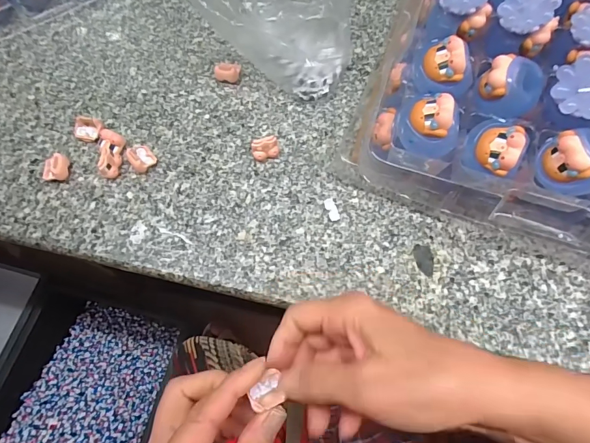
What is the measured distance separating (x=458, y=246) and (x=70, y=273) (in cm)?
97.2

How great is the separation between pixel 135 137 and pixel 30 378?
848 millimetres

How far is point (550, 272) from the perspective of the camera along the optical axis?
29.4 centimetres

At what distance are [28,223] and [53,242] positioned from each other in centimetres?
3.2

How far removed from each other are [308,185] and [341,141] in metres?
0.055

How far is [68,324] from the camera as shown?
97.3 cm

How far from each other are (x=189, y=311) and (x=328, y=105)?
2.586 ft

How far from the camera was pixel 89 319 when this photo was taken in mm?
989

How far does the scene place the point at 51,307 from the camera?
923 mm

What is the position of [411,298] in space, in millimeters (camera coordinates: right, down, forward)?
(90, 59, 288)

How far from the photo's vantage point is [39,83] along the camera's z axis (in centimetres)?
37.7

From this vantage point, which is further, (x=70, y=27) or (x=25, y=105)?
(x=70, y=27)

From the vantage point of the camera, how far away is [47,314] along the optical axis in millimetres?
909

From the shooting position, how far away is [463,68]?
24.6 centimetres

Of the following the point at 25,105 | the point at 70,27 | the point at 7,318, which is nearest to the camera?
the point at 25,105

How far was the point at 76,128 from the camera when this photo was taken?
13.80 inches

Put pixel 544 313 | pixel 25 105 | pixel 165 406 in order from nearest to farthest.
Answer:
pixel 165 406
pixel 544 313
pixel 25 105

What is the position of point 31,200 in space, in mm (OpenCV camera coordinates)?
(-232, -19, 327)

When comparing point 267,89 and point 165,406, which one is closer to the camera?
point 165,406

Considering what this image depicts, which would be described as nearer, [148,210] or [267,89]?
[148,210]

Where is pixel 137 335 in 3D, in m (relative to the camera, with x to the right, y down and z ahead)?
(-0.409, 0.295, 0.967)

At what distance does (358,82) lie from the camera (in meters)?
0.370

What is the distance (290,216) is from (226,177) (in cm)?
6.9
